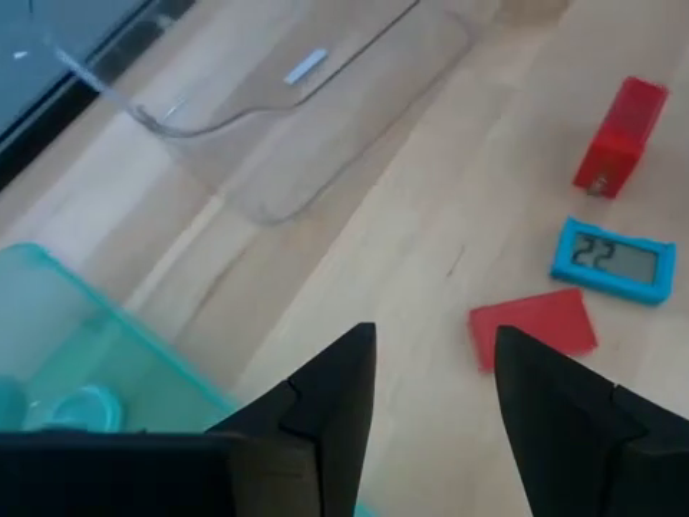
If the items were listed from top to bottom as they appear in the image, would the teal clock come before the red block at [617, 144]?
No
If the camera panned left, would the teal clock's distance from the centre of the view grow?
Yes
